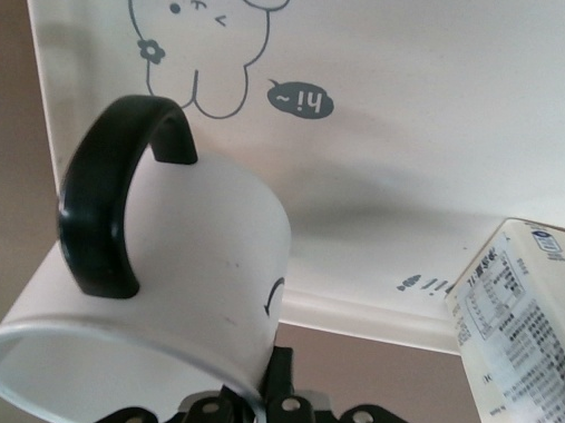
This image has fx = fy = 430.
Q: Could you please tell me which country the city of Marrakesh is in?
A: Morocco
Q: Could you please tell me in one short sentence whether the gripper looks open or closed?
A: The gripper looks mostly closed.
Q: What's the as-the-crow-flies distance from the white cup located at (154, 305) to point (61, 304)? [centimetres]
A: 2.4
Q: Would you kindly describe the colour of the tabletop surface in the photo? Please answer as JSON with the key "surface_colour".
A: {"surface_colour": "greyish brown"}
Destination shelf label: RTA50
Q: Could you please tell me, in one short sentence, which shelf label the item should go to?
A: The item should go to the shelf labelled RTA50.
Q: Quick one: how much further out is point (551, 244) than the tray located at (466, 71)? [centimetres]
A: 3.5
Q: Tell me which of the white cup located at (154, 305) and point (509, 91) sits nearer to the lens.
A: white cup located at (154, 305)
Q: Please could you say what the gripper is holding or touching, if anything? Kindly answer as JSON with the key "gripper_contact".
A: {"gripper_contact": "white cup with a black handle"}
